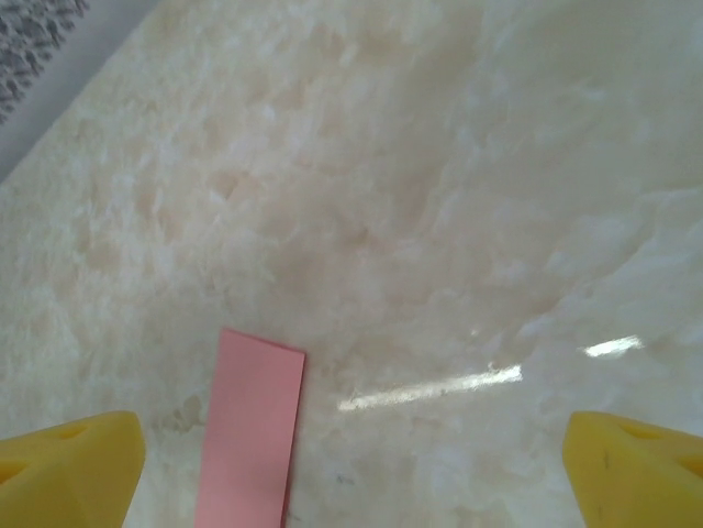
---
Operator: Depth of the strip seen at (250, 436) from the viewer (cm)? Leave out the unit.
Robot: 31.2
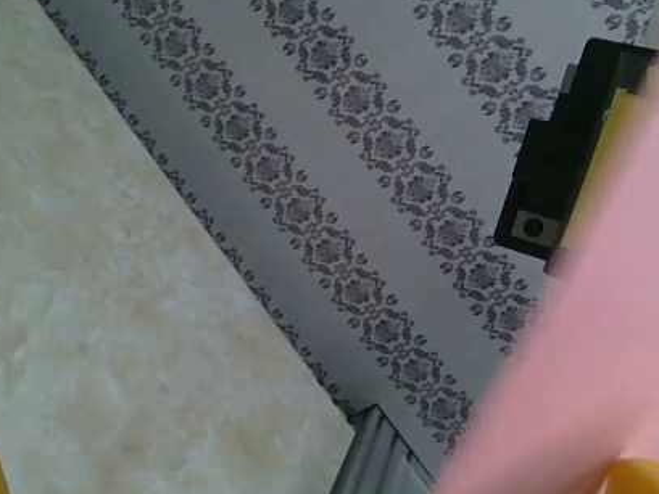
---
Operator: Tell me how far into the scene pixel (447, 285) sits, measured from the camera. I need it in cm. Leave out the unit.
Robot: 72.6
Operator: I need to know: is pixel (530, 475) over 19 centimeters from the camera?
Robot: No.
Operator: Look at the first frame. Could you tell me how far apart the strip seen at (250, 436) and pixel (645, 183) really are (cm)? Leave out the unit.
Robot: 28.7
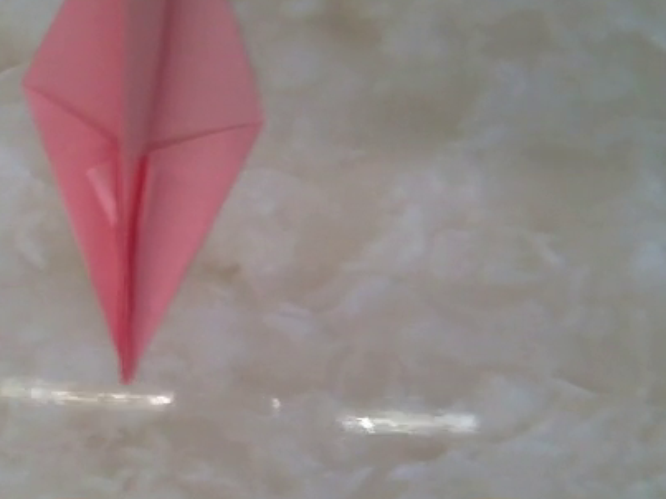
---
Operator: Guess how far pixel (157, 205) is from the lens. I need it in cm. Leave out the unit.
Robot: 28.2
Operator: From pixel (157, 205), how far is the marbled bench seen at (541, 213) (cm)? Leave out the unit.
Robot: 17.5
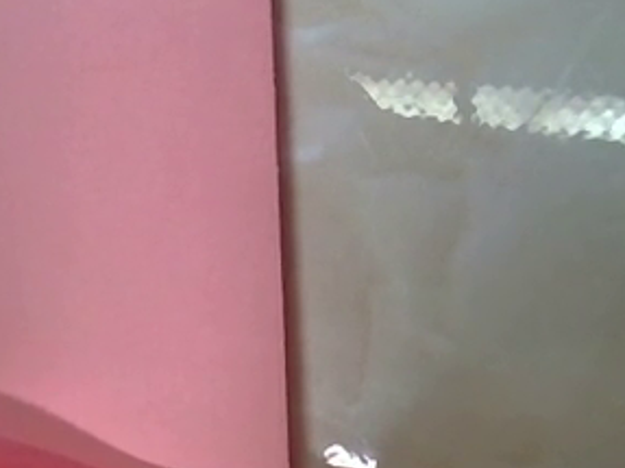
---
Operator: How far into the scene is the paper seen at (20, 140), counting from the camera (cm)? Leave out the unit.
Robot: 11.3
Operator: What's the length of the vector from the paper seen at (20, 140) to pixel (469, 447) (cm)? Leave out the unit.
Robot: 7.0
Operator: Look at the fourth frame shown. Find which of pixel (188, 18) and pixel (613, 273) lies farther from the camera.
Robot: pixel (188, 18)
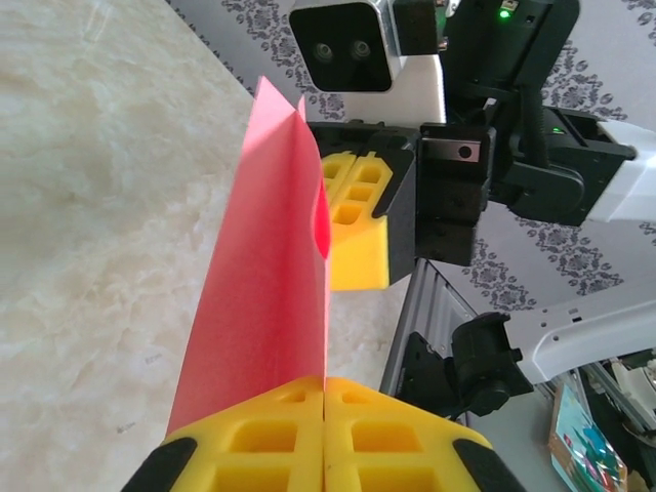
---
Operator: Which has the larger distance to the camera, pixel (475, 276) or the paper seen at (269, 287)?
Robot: pixel (475, 276)
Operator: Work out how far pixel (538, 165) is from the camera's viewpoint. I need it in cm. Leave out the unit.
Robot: 19.9
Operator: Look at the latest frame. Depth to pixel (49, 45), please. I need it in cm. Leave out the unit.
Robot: 41.0
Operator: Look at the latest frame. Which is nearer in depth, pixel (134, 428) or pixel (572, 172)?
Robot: pixel (572, 172)
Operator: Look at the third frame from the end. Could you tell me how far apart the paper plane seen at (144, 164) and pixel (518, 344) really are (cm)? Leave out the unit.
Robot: 18.6
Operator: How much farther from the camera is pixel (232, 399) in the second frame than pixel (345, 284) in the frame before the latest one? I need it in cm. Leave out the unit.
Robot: 48.5
